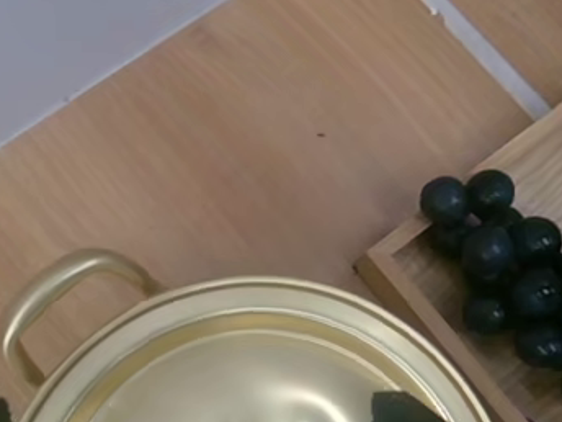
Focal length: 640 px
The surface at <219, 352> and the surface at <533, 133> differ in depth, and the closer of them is the surface at <219, 352>.
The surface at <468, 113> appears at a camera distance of 33.4 cm.
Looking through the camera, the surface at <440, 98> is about 33.5 cm away.
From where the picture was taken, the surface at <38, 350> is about 27.6 cm away.
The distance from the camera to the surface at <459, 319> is 29.0 cm.
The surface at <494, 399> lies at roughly 26.4 cm from the camera.
